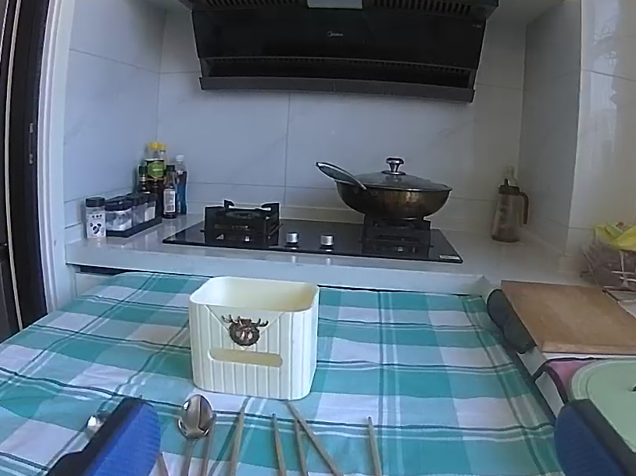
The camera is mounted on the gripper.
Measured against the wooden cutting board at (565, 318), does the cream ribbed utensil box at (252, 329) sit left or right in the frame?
Left
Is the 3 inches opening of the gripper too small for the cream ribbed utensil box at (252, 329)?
Yes
